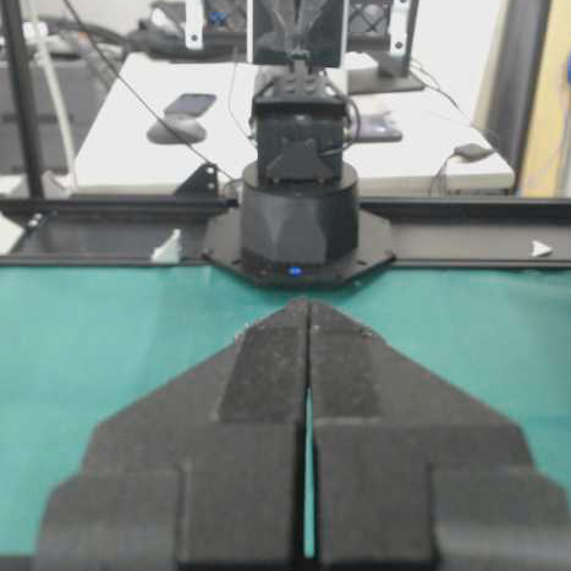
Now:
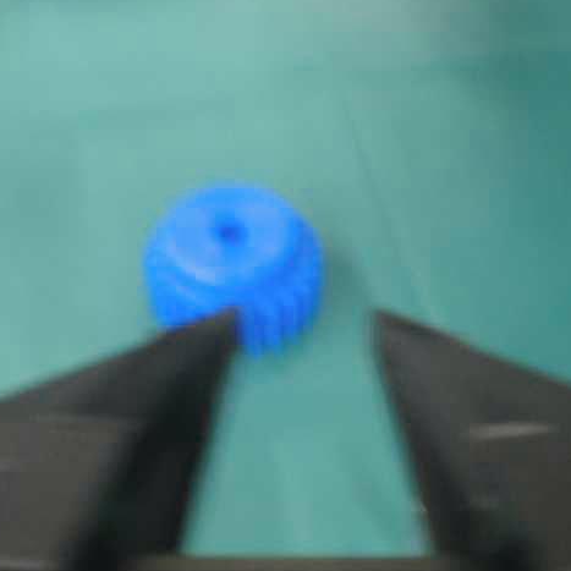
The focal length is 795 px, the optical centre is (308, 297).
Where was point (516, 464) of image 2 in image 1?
on the gripper
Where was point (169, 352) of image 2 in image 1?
on the gripper
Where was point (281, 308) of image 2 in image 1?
out of view
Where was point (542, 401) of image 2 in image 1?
on the gripper
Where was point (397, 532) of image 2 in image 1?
out of view
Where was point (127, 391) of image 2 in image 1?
on the gripper
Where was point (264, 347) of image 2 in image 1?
out of view
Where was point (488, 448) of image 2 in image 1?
on the gripper
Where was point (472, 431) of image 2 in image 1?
on the gripper
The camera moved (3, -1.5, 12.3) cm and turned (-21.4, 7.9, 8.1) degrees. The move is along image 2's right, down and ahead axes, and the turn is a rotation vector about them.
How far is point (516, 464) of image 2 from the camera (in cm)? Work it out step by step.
Same point in image 1: it moves with the camera, so can't triangulate
Estimated depth ≈ 9.5 cm
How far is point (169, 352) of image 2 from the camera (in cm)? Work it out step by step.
Same point in image 1: it moves with the camera, so can't triangulate
Estimated depth ≈ 12.3 cm
